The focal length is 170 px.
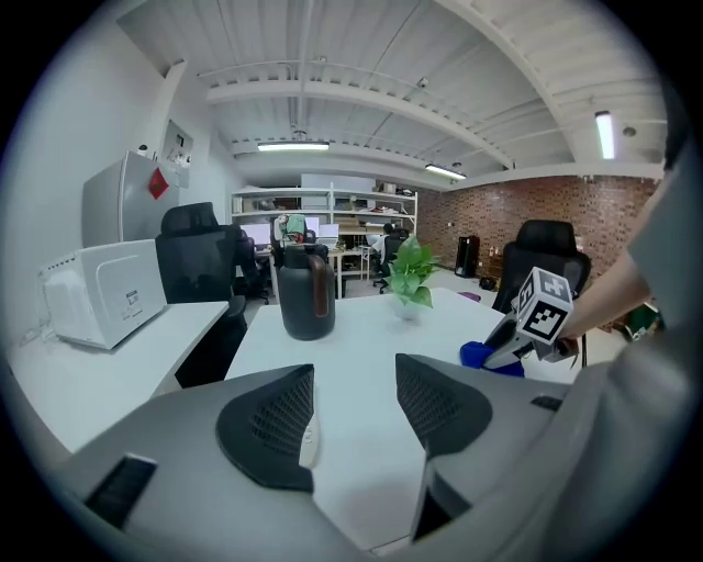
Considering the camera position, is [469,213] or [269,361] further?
[469,213]

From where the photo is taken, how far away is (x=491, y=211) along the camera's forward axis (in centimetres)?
320.6

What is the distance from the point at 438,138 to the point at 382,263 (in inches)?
103.05

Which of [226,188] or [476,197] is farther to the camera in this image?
[476,197]

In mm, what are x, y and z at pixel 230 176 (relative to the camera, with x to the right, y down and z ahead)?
(-2262, -1861, 2325)

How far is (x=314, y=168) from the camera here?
3.059 meters

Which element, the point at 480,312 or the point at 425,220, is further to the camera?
the point at 425,220

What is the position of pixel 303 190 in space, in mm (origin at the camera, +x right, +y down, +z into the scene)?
(-905, -1580, 2724)

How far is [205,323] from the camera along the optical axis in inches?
14.59

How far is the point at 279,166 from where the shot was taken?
280.7 centimetres

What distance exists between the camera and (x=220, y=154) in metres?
1.853

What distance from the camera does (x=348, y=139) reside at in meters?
2.631

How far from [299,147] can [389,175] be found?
2.256 metres

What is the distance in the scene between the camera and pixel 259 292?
92.90 inches

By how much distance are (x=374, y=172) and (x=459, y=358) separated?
4062 mm

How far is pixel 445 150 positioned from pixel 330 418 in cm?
428.4

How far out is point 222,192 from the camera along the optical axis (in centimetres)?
213.4
